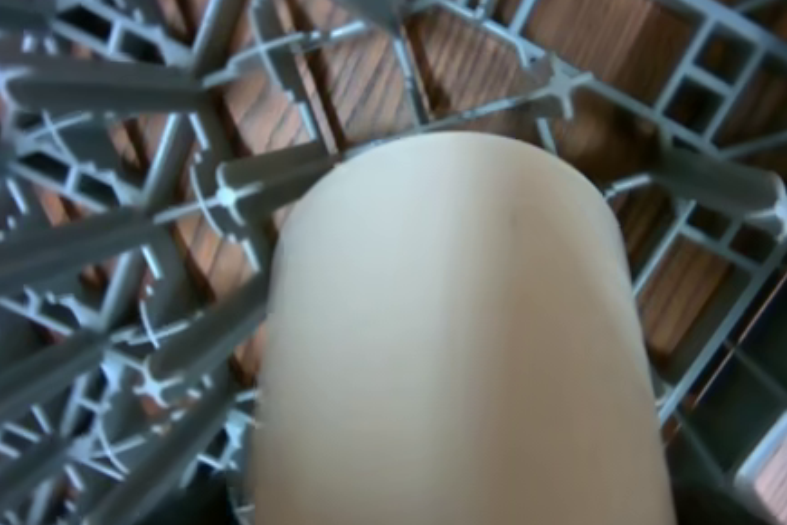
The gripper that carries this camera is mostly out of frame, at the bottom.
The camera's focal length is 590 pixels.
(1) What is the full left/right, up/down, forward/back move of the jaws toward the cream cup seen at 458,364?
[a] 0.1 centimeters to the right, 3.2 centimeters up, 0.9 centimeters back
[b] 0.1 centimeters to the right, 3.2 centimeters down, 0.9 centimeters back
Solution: a
